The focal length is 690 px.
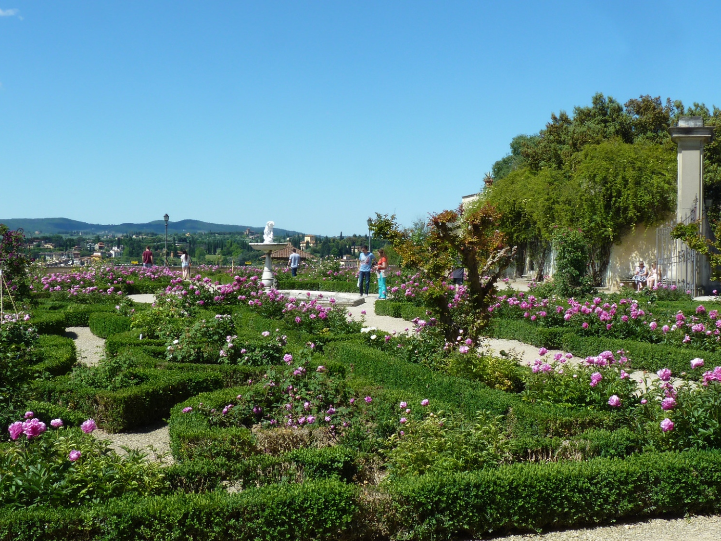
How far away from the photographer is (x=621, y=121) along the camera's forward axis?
3023cm

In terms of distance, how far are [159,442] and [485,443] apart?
10.5ft

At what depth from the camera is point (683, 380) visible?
565 centimetres

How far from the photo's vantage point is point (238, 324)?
39.4ft

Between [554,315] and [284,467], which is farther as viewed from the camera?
[554,315]

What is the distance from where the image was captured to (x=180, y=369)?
801cm

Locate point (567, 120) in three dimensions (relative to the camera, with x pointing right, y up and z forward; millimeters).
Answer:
(9830, 7140, 32603)

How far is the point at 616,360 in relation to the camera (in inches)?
316

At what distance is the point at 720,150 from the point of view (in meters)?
29.4

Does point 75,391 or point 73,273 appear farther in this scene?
point 73,273

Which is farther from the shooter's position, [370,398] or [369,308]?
[369,308]

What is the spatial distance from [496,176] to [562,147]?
1669cm

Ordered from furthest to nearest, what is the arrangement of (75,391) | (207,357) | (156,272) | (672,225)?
(156,272)
(672,225)
(207,357)
(75,391)

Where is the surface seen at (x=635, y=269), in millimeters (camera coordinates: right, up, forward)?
(8634, 21, 21441)

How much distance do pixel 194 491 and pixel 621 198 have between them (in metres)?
19.3

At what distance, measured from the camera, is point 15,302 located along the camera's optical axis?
1301cm

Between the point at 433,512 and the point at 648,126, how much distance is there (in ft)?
95.9

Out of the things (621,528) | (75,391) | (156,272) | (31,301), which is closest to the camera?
(621,528)

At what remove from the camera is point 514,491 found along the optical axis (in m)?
4.43

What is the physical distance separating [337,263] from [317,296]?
648cm

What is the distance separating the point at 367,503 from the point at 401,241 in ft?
14.8

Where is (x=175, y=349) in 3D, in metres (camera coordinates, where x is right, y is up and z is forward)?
(-2.32, -0.99, 8.84)

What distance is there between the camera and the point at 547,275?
81.7ft
